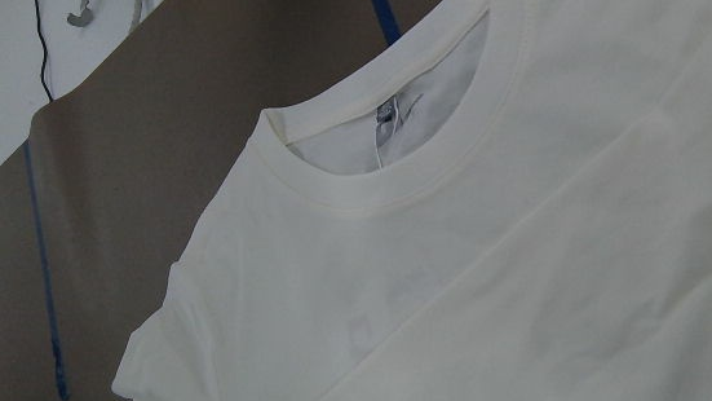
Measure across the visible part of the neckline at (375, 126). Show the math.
Real span ≈ 17.4 cm
Edge pixels: (294, 189), (525, 12)
Apparent span = √((525 − 294)² + (189 − 12)²) = 291 px
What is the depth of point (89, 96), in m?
0.518
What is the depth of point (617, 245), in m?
0.272
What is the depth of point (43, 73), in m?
0.780
